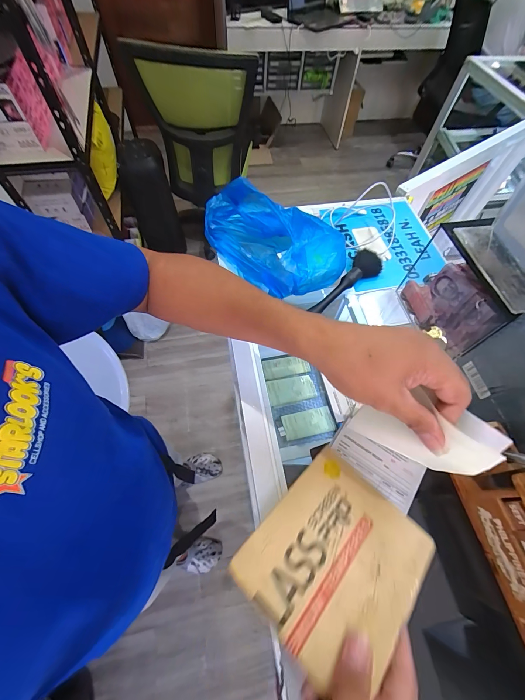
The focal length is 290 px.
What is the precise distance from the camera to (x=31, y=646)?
0.614ft

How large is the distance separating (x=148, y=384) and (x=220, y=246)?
113.0 cm

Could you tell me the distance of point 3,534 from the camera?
0.569ft

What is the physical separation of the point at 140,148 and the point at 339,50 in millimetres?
1560

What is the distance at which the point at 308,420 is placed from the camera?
33.47 inches

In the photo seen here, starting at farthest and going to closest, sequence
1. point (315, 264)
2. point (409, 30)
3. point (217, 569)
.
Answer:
point (409, 30) → point (217, 569) → point (315, 264)

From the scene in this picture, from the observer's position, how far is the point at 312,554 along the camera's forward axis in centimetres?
26.7

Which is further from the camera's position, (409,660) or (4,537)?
(409,660)

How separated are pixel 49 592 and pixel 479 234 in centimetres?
54.3

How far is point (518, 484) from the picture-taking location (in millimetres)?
278

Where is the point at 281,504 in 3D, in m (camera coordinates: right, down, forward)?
(0.019, 0.156, 0.290)

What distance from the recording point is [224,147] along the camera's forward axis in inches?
49.73

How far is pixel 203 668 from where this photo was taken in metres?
1.037

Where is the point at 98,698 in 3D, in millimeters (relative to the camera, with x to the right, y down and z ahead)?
(-540, 1147, 947)

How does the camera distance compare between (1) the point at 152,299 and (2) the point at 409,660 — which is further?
(1) the point at 152,299

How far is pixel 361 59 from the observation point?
2018 mm

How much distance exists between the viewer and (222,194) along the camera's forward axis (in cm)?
50.2

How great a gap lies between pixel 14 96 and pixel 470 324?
1216mm

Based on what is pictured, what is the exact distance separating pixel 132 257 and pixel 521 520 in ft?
1.576

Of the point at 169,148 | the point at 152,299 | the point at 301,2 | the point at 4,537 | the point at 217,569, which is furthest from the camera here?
the point at 301,2

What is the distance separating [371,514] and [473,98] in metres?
2.790

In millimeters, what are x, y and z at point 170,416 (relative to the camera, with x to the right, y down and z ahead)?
(-457, 327, 1421)

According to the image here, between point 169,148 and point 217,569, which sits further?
point 169,148
